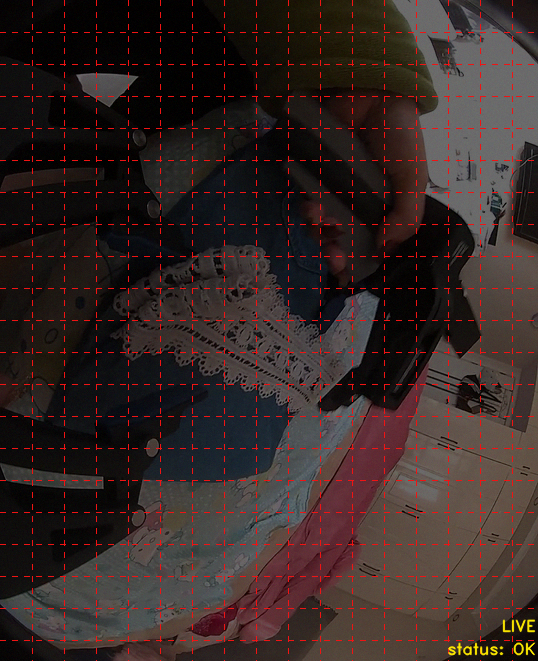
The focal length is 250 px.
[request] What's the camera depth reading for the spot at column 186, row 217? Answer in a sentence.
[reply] The image puts the spot at column 186, row 217 at a depth of 0.13 metres.
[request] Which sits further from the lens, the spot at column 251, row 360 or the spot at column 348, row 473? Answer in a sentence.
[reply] Ranking the spot at column 348, row 473 and the spot at column 251, row 360 by depth, the farther comes out as the spot at column 348, row 473.
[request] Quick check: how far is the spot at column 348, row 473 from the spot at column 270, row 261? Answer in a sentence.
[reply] The distance separating the spot at column 348, row 473 and the spot at column 270, row 261 is roughly 0.75 metres.
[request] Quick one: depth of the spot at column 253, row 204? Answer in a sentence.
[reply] Judging by eye, the spot at column 253, row 204 is 0.15 metres from the camera.
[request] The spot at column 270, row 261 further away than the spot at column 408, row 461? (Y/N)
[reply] N
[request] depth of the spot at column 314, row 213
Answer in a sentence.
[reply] The depth at the spot at column 314, row 213 is 0.13 metres.
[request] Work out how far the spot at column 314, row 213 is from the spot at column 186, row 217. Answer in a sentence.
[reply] The distance from the spot at column 314, row 213 to the spot at column 186, row 217 is 0.07 metres.
